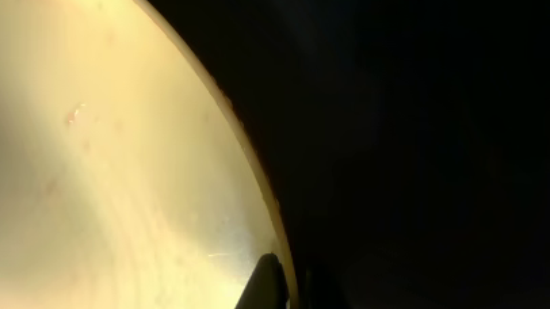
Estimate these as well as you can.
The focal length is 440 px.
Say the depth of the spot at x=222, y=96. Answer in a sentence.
The camera is separated from the spot at x=222, y=96 by 9.4 cm.

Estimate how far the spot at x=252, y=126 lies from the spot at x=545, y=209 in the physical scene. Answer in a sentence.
Between the spot at x=545, y=209 and the spot at x=252, y=126, the distance is 5.8 cm.

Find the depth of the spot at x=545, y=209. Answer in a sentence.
In camera coordinates, the spot at x=545, y=209 has a depth of 8.1 cm.

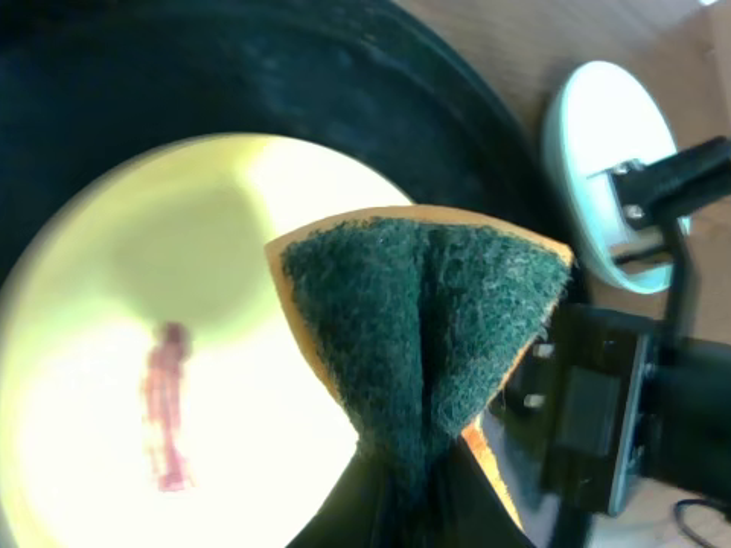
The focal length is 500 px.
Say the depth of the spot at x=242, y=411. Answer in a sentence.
The camera is separated from the spot at x=242, y=411 by 19.1 cm.

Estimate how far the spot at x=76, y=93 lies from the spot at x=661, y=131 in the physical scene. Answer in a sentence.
Between the spot at x=661, y=131 and the spot at x=76, y=93, the distance is 42.7 cm.

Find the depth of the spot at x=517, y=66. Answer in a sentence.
In camera coordinates, the spot at x=517, y=66 has a depth of 34.5 cm.

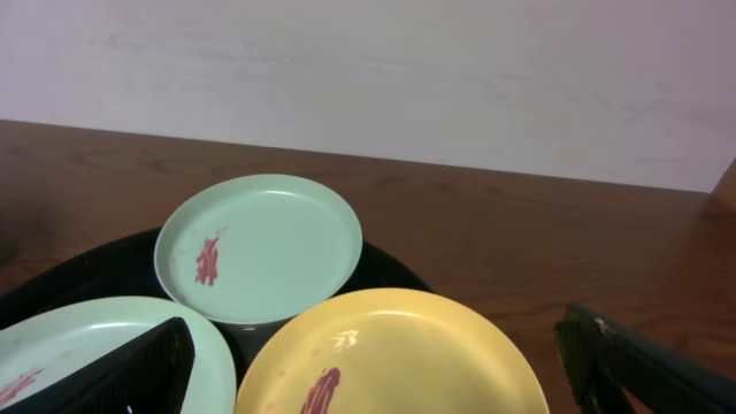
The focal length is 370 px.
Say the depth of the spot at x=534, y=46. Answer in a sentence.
The camera is separated from the spot at x=534, y=46 by 53.1 cm.

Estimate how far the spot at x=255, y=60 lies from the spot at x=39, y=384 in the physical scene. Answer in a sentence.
Between the spot at x=39, y=384 and the spot at x=255, y=60, the distance is 45.7 cm.

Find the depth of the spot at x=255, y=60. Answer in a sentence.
In camera coordinates, the spot at x=255, y=60 has a depth of 55.0 cm.

